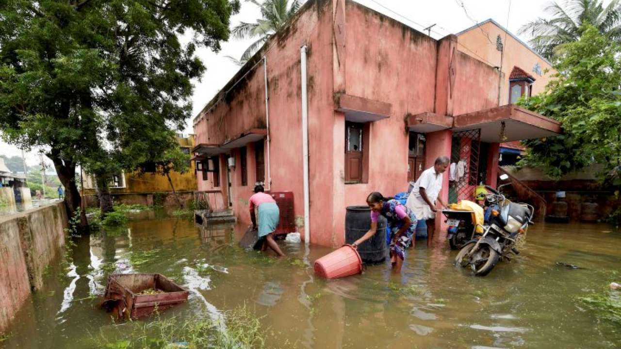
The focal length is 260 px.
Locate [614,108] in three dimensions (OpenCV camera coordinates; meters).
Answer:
(8.25, -1.78, 6.97)

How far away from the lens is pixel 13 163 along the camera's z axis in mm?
75625

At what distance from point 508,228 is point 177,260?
6390 mm

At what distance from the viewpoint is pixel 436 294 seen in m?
3.55

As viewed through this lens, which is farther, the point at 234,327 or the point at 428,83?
the point at 428,83

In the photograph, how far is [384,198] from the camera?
173 inches

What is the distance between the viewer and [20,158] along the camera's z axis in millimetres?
76500

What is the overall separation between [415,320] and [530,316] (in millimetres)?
1326

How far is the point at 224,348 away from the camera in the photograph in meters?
2.39

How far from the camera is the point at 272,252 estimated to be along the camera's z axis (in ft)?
19.0

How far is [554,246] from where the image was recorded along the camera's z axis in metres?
5.98

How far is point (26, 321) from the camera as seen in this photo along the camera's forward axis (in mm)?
3127

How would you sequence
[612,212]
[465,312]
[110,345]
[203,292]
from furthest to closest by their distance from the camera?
[612,212] > [203,292] > [465,312] > [110,345]

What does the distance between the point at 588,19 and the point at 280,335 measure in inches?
971

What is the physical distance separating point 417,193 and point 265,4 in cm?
1674

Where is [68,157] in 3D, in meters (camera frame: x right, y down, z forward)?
(-6.72, -0.47, 7.14)

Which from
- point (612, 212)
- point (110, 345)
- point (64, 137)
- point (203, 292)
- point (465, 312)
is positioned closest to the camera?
point (110, 345)

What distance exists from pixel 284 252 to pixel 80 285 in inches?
141

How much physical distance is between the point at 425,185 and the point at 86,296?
600 centimetres

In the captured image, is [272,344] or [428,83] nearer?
[272,344]

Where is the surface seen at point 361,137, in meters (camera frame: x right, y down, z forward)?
(1.32, -0.95, 6.68)

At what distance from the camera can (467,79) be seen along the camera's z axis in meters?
8.25
